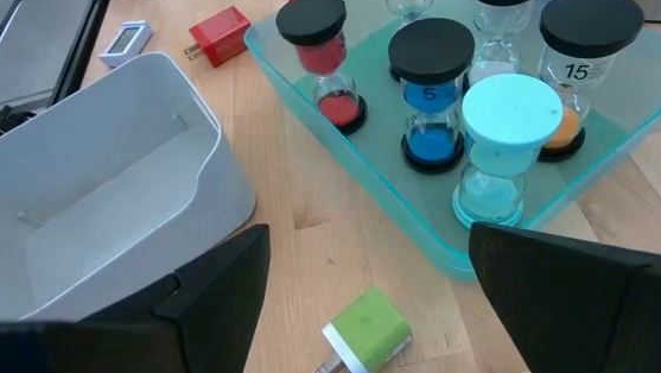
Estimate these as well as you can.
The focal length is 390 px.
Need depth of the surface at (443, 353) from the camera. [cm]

21.8 centimeters.

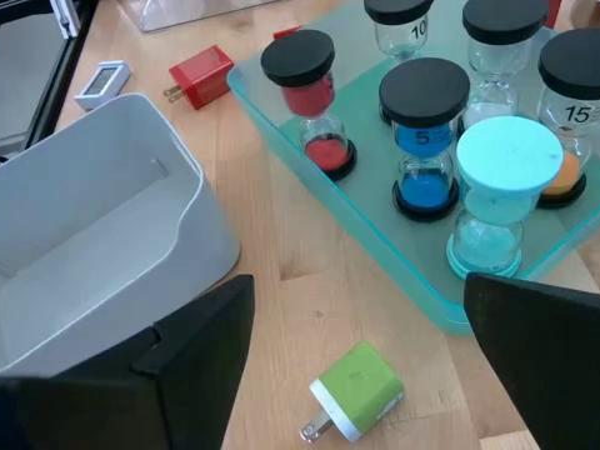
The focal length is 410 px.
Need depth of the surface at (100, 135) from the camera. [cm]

31.5 centimeters.

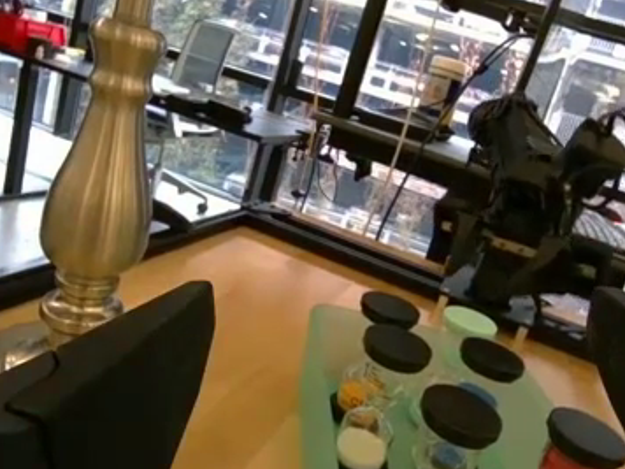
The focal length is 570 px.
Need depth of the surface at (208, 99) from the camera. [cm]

226.1 centimeters.

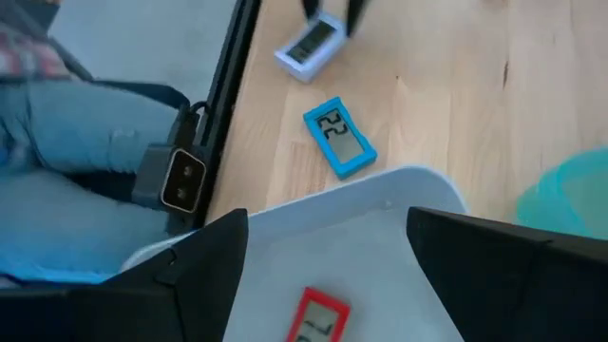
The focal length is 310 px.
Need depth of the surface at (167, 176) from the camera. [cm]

21.8 centimeters.

